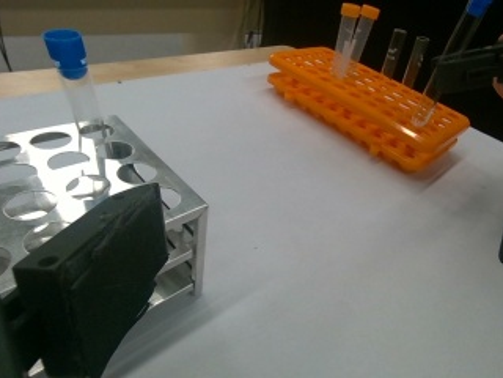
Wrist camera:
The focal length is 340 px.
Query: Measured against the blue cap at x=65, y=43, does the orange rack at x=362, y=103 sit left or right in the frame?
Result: Right
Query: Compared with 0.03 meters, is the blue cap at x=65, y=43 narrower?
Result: Yes
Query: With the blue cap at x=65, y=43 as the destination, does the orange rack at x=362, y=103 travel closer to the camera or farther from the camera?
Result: Closer
